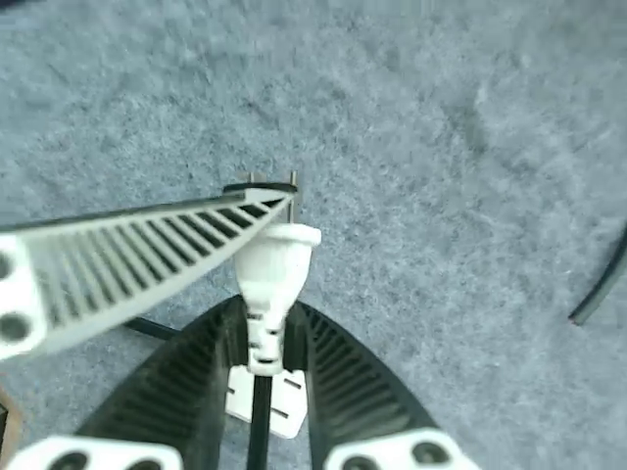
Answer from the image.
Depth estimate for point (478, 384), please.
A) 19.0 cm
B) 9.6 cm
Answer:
A)
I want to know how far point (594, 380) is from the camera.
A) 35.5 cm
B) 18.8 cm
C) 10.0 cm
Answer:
B)
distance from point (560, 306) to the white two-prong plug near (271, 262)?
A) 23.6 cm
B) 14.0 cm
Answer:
B)
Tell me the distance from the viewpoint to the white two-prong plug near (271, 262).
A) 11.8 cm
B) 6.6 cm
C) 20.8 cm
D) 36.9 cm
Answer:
A)
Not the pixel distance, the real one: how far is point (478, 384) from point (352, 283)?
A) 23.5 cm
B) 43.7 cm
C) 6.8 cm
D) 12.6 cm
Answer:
C)
